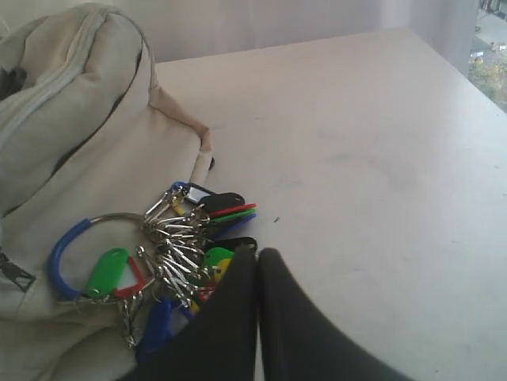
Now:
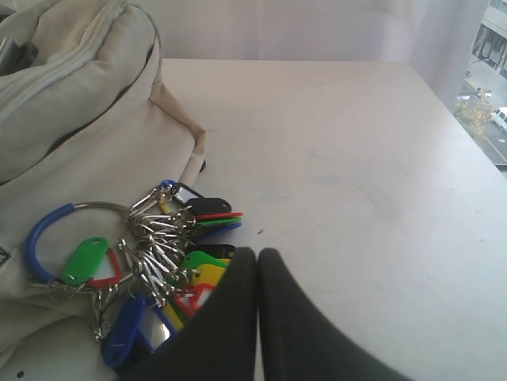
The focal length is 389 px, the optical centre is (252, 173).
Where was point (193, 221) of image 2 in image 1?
[208, 219]
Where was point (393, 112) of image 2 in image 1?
[398, 78]
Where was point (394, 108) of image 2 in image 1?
[399, 74]
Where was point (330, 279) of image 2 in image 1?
[353, 257]
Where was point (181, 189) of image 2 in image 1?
[192, 189]
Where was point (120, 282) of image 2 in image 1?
[144, 288]
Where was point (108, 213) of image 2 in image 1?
[124, 223]
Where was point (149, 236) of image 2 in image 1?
[166, 239]
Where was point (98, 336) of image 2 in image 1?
[131, 344]
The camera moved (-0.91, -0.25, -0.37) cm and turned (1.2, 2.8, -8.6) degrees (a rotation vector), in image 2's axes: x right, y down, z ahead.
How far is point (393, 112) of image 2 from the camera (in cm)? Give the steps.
In image 1: (398, 78)
Lens distortion: small
Without the rotation = (398, 78) rotated by (-1.2, -2.8, 8.6) degrees = (388, 109)
Parallax in x = 388 - 393 = -5 px, too small to triangulate
Depth by eye ≈ 55.4 cm
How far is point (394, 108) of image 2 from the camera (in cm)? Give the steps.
In image 1: (399, 74)
Lens distortion: small
Without the rotation = (399, 74) rotated by (-1.2, -2.8, 8.6) degrees = (389, 105)
Parallax in x = 389 - 394 = -5 px, too small to triangulate
Depth by eye ≈ 56.4 cm
